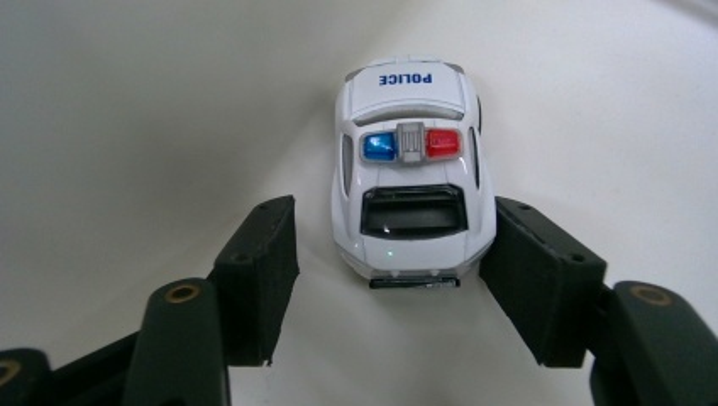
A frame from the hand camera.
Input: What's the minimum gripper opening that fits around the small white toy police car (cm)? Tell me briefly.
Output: To grasp the small white toy police car, the gripper must open about 3.4 cm.
